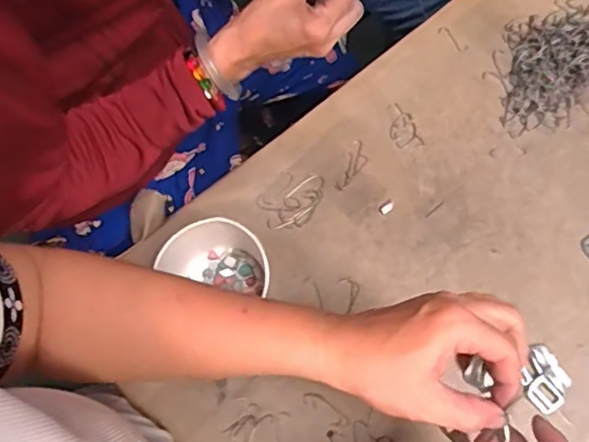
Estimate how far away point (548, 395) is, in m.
0.491
